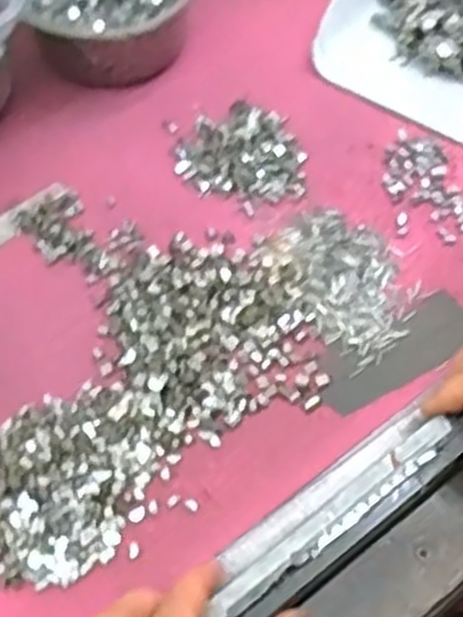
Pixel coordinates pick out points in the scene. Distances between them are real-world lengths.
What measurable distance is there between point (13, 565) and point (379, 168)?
0.282 metres

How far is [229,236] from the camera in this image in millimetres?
459

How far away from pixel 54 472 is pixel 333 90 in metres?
0.273

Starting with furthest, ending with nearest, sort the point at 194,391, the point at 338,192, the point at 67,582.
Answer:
the point at 338,192 → the point at 194,391 → the point at 67,582

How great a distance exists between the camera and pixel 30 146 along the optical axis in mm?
505

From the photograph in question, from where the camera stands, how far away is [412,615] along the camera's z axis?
36.2 cm

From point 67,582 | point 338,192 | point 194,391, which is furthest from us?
point 338,192

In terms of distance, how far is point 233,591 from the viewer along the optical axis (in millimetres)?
345

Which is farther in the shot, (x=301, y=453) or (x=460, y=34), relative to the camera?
(x=460, y=34)

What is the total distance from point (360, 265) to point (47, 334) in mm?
165

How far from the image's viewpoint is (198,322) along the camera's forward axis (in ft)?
1.409

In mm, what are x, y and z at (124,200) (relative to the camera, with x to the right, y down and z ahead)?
(-57, -57, 477)

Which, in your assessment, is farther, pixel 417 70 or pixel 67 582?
pixel 417 70

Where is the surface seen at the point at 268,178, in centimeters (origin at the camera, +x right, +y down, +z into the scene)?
(2.1, -7.0, 47.5)

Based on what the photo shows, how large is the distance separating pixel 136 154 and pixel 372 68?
14.9cm

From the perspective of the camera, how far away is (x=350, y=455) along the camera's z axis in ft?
1.297

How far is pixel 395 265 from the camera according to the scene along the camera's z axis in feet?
1.460

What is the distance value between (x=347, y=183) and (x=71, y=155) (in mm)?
155

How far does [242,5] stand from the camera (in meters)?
0.546

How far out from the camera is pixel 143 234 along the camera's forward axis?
463 millimetres

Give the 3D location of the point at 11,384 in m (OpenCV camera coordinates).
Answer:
(-0.108, 0.038, 0.427)

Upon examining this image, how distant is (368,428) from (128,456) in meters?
0.115

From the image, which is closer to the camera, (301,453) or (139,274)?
(301,453)
